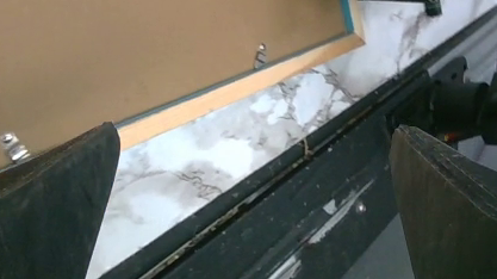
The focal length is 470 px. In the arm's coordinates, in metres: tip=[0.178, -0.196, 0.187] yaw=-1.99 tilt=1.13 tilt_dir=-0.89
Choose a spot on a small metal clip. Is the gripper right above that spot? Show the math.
Small metal clip: pixel (14, 150)
Spot straight below the gripper: (60, 126)
Error right in the image ≈ -0.024 m
Error up in the image ≈ -0.013 m
Image right, in the arm's axes = (cos(yaw), sin(yaw)) = (cos(-1.99), sin(-1.99)) = (-0.407, -0.913)
Image up, in the arm's axes = (-sin(yaw), cos(yaw)) = (0.913, -0.407)
Move = error right * image right + error up * image up = -0.024 * (-0.407, -0.913) + (-0.013) * (0.913, -0.407) = (-0.002, 0.027) m
Target = tip + move = (0.178, -0.196) + (-0.002, 0.027) = (0.176, -0.169) m
Length of the move = sqrt((-0.002)^2 + 0.027^2) = 0.027 m
Lined up (within 0.02 m)? 0.027 >= 0.02, so no
